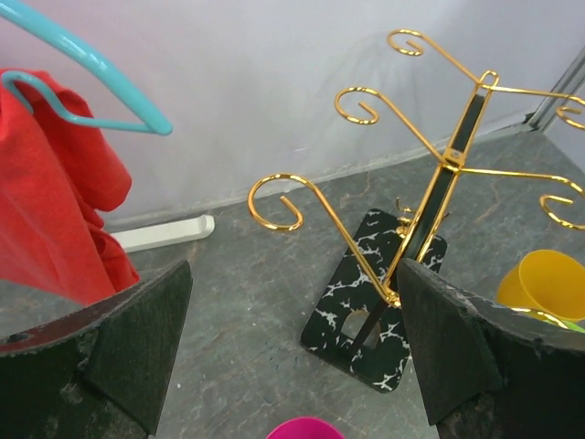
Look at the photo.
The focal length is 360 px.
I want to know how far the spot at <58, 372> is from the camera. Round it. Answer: It's about 7 cm away.
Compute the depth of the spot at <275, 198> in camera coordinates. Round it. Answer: Estimated at 63 cm.
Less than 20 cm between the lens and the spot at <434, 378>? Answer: yes
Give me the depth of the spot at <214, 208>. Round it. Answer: Looks like 62 cm.
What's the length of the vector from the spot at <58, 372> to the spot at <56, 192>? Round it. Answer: They're about 18 cm apart.
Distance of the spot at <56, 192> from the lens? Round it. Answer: Around 21 cm.
